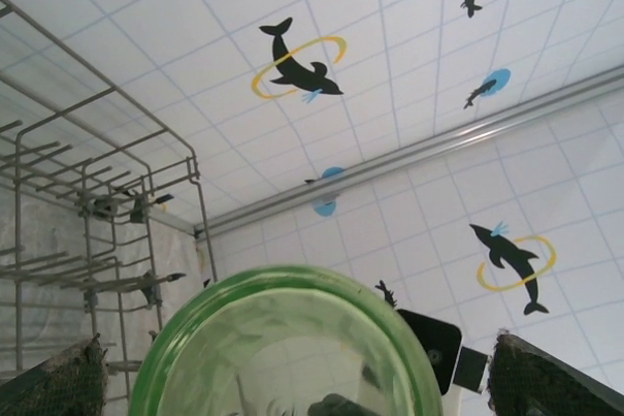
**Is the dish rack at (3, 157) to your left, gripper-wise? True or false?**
True

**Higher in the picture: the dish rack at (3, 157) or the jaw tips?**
The dish rack at (3, 157)

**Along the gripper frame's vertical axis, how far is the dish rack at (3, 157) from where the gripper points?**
5.7 cm down

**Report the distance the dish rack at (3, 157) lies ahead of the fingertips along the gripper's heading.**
31.9 cm

